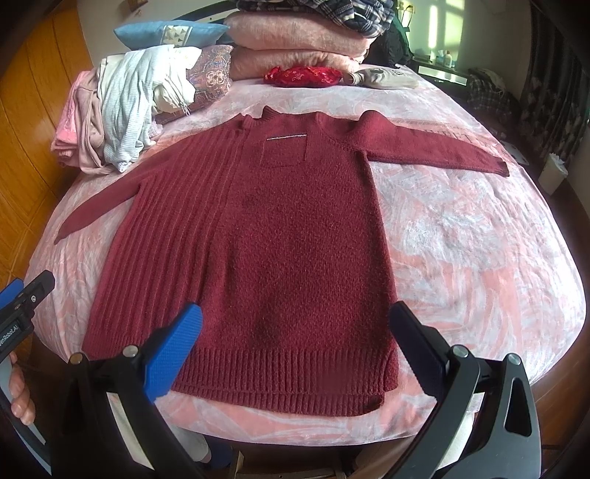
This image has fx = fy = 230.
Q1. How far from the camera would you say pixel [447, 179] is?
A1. 0.358 meters

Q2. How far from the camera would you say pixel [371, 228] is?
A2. 0.297 meters

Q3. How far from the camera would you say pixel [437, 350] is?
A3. 0.066 meters

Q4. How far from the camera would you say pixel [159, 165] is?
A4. 0.463 meters

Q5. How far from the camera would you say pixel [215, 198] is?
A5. 0.373 meters

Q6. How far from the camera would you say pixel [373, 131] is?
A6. 0.420 meters

